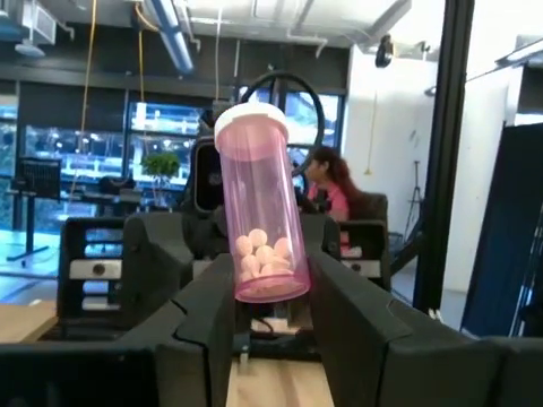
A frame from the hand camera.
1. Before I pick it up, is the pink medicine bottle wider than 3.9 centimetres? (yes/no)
no
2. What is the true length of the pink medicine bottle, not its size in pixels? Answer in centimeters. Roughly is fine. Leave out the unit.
6
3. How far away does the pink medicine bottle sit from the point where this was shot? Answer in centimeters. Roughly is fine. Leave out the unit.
12
